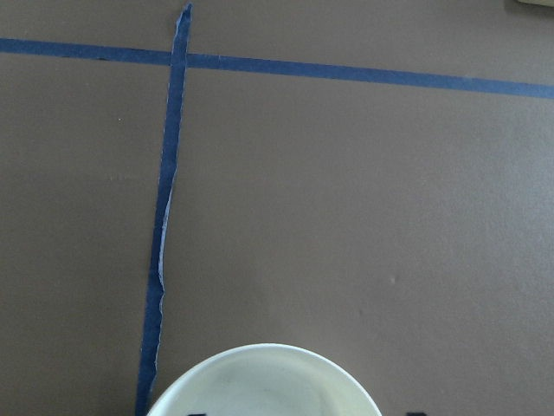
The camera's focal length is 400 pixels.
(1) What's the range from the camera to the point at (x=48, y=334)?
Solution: 22.0 cm
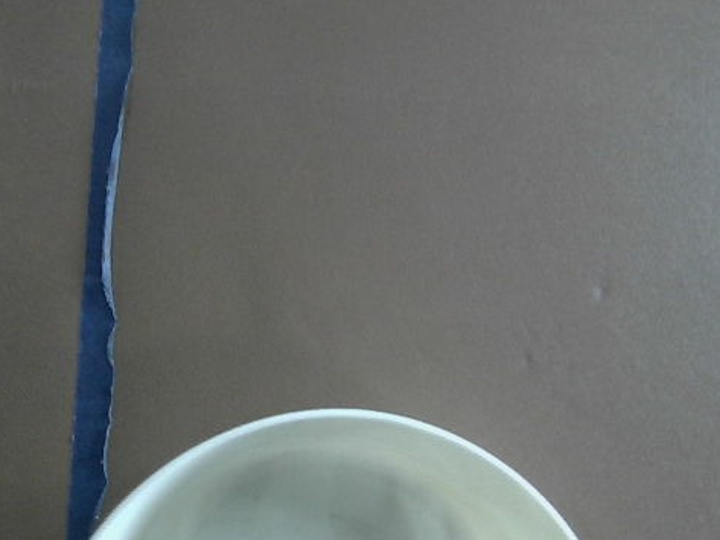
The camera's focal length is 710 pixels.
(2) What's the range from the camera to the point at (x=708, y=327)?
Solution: 20.9 cm
